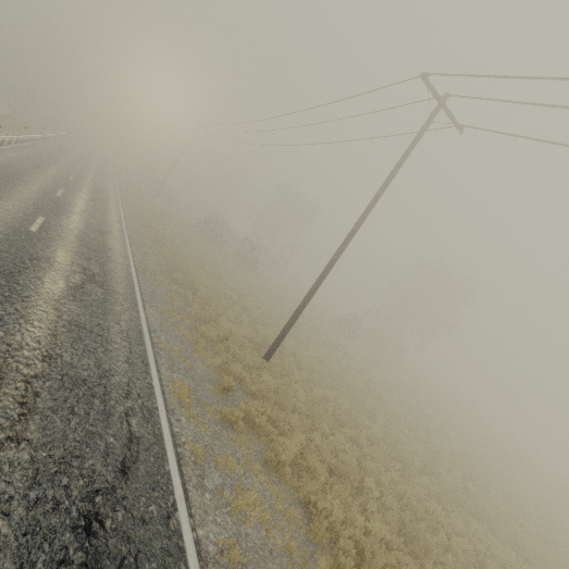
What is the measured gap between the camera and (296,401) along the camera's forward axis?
1236 cm

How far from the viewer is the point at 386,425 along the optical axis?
54.0ft

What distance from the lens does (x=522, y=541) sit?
486 inches

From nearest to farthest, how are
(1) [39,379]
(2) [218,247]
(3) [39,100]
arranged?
(1) [39,379] < (2) [218,247] < (3) [39,100]

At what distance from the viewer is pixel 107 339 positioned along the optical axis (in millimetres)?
8431

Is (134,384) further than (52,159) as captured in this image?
No

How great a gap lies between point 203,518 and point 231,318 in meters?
11.0

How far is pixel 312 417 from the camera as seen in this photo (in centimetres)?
1207

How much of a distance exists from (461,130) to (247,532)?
14.4 metres

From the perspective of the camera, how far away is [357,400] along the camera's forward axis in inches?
685

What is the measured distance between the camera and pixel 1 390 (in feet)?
17.5

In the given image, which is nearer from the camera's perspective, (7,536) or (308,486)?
(7,536)

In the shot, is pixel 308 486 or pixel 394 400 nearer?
pixel 308 486

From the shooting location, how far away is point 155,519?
198 inches

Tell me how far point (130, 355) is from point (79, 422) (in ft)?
9.39

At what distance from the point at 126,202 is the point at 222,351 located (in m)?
23.4

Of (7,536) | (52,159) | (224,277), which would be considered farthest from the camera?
(52,159)

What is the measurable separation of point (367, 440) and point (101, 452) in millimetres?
10741

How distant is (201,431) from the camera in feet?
25.7

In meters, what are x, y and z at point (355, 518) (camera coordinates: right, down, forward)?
(1.61, 5.28, 7.99)

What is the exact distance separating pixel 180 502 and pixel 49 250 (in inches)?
356
